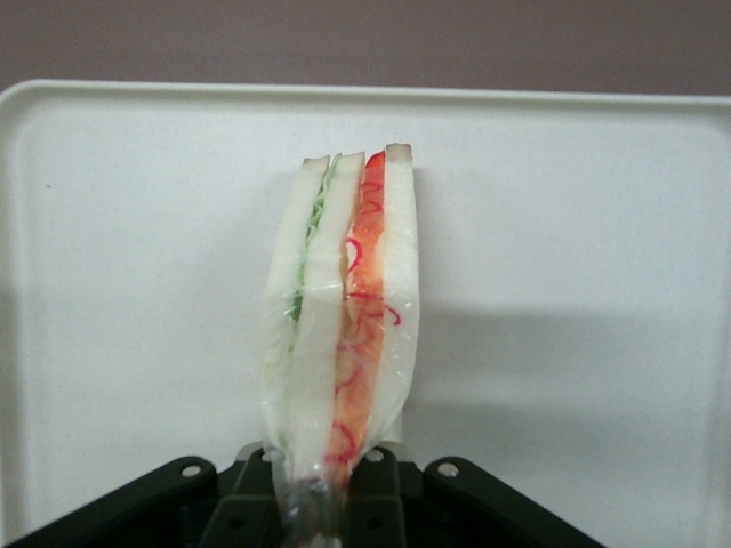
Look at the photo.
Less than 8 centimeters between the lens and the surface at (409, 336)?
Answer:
no
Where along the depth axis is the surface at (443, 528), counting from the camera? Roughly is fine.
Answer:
11 centimeters
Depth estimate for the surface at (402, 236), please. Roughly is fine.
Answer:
14 centimeters
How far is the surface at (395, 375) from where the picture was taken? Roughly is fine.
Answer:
13 centimeters
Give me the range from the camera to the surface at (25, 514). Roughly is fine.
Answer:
24 centimeters
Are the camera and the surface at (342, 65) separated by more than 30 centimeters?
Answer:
no
